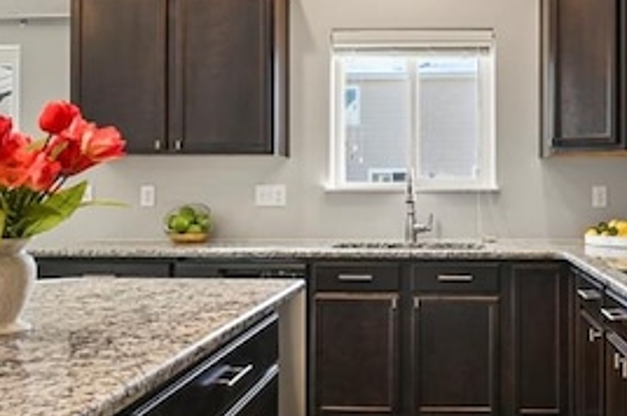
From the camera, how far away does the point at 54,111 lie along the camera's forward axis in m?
1.50

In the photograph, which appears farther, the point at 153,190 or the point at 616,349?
the point at 153,190

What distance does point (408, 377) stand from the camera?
356 cm

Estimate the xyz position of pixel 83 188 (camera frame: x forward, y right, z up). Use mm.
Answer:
(1501, -437, 42)

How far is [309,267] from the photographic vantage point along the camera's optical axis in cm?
363

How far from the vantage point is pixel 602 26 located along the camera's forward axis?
3.33 m

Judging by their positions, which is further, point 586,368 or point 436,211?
point 436,211

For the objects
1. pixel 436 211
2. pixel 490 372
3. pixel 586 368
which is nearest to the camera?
pixel 586 368

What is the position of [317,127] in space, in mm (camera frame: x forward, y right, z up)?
(4275, 42, 480)

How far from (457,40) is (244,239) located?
1.71 metres

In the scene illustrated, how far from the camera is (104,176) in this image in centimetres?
450

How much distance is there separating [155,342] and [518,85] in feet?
10.3

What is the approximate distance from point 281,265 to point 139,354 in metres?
2.31

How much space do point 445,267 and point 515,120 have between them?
112 centimetres

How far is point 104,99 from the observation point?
409 centimetres

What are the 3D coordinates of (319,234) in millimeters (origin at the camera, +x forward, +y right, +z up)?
(4303, 57, -154)

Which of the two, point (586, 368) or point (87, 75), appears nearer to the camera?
point (586, 368)

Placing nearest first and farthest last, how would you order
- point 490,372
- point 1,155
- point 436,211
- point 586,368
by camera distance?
point 1,155, point 586,368, point 490,372, point 436,211

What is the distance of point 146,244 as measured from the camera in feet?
14.2

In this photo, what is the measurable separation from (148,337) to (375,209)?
2.85 meters

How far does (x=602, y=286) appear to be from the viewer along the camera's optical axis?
2649mm

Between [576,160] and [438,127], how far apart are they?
2.72 feet

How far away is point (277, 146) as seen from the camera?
3991 mm
